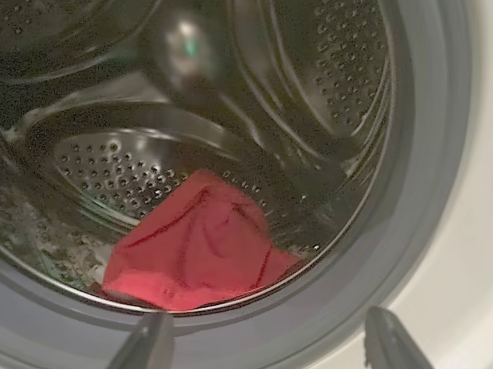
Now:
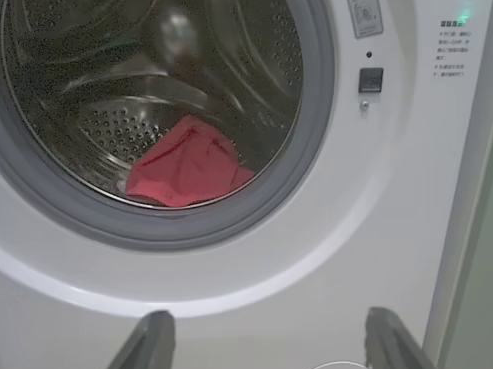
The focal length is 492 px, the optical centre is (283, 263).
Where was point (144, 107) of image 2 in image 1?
[141, 140]
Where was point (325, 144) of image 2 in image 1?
[433, 249]
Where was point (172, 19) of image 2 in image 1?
[180, 27]
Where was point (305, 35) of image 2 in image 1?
[427, 69]
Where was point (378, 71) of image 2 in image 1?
out of view
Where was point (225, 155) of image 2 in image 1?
[252, 228]
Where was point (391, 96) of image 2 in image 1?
out of view
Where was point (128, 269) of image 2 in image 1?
out of view
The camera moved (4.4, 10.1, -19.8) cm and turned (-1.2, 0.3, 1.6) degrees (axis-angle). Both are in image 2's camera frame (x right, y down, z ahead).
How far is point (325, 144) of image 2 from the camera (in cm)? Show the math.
Same point in image 1: (433, 249)
Lens distortion: small
Corrected for the turn = (433, 249) rotated by (1.2, -0.3, -1.6) degrees = (430, 235)
Shift in x = 430 − 325 = 105 px
Pixels from centre = 430 − 283 = 147 px
Depth = (focal length × move right − pixels from centre × move ahead) ÷ shift = (492 × 4.4 − 147 × (-19.8)) ÷ 105 = (2164.8 − (-2910.6)) ÷ 105 = 5075.4 ÷ 105 = 48.3 cm
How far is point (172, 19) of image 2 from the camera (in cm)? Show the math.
Same point in image 1: (180, 27)
Lens distortion: small
Corrected for the turn = (180, 27) rotated by (1.2, -0.3, -1.6) degrees = (169, 17)
Shift in x = 169 − 172 = -3 px, too small to triangulate
Depth by eye ≈ 71.7 cm
